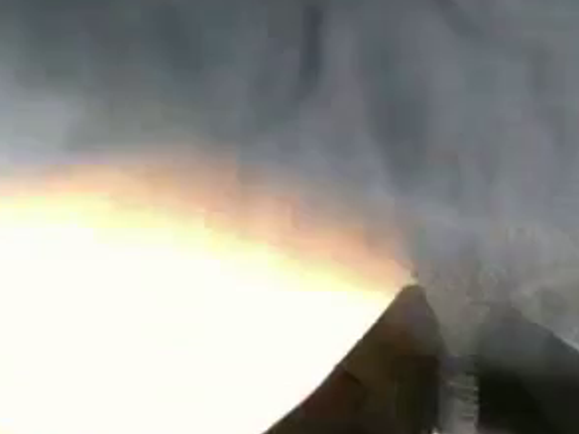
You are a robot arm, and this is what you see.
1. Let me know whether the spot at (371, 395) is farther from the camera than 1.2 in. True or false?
true
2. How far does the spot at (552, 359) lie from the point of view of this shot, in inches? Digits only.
2.8
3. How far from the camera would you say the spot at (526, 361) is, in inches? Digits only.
2.9
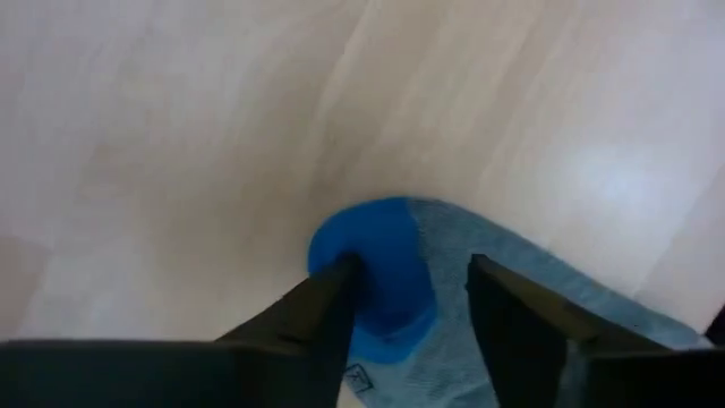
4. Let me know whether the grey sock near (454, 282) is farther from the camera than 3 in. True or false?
true
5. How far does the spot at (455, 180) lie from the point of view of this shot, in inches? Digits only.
4.8
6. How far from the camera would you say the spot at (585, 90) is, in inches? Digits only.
4.9
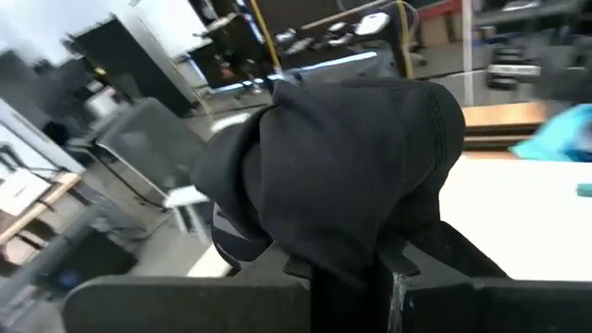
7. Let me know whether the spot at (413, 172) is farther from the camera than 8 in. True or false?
false
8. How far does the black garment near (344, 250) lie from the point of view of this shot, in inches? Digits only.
3.0
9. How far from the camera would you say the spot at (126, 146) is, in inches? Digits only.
56.9
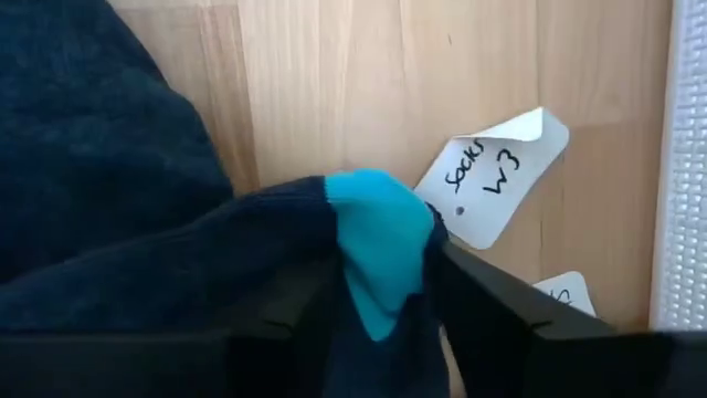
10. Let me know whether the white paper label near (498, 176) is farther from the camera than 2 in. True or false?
true
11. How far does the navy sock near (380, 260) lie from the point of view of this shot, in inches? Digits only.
3.7
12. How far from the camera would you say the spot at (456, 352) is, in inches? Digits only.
3.5
